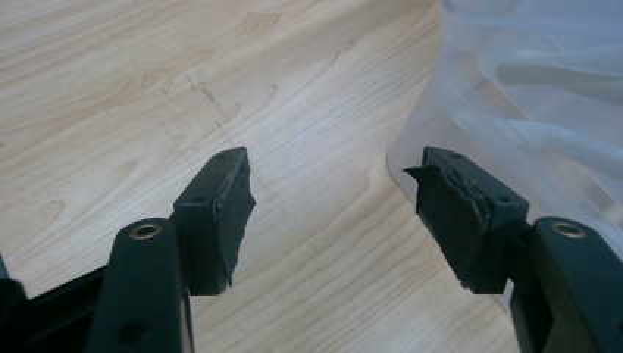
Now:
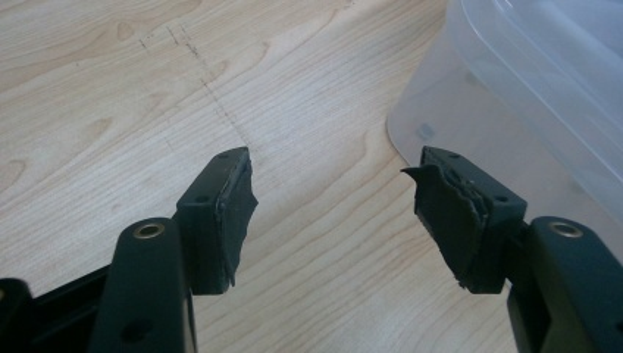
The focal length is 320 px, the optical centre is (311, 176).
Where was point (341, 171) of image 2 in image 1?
[346, 203]
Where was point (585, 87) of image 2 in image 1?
[555, 137]
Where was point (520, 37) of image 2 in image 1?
[496, 92]
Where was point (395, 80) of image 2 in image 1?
[395, 115]
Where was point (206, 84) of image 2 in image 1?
[221, 126]
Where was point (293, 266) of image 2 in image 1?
[302, 295]
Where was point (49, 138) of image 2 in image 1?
[83, 180]
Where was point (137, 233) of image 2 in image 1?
on the gripper
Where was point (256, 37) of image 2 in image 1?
[265, 80]
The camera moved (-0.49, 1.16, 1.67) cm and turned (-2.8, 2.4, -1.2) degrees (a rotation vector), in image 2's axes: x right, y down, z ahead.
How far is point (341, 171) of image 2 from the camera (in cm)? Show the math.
In image 1: (346, 203)
Lens distortion: small
Corrected for the turn = (346, 203) rotated by (2.8, -2.4, 1.2) degrees = (332, 188)
Parallax in y = 188 - 171 = 17 px
Pixels from centre = 188 - 176 = 12 px
Depth = (focal length × move down - pixels from centre × move ahead) / parallax = (320 × 1.16 - 12 × 1.67) / 17 = (371.2 - 20.04) / 17 = 351.16 / 17 = 20.7 cm
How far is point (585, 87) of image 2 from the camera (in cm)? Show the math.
In image 1: (555, 137)
Lens distortion: small
Corrected for the turn = (555, 137) rotated by (2.8, -2.4, 1.2) degrees = (537, 127)
Parallax in x = 537 - 585 = -48 px
Pixels from centre = 537 - 311 = 226 px
Depth = (focal length × move right - pixels from centre × move ahead) / parallax = (320 × (-0.49) - 226 × 1.67) / (-48) = (-156.8 - 377.42) / (-48) = -534.22 / (-48) = 11.1 cm
